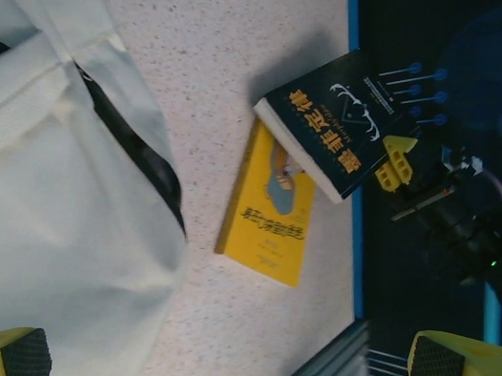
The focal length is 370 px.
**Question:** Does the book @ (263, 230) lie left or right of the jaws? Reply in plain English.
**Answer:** For alignment with the book @ (263, 230), the direction of travel is right.

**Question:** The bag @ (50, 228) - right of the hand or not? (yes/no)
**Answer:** No

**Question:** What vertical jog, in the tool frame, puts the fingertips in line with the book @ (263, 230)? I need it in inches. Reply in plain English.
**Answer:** The up/down move of the end effector in its own frame that lines it up with the book @ (263, 230) is 5.9 in down.

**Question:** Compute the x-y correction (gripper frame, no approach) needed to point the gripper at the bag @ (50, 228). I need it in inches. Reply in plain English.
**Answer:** To line the gripper up with the bag @ (50, 228) in its own frame, it should move 4.1 in left and 1.4 in down.

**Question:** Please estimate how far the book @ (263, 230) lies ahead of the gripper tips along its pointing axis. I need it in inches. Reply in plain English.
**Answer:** Measured along the approach axis, the fingertips are short of the book @ (263, 230) by 12.6 in.

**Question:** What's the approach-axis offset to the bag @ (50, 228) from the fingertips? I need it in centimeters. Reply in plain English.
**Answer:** The along-axis distance from the fingertips to the bag @ (50, 228) works out to 12.1 cm.

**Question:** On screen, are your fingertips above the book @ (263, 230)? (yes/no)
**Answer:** No.

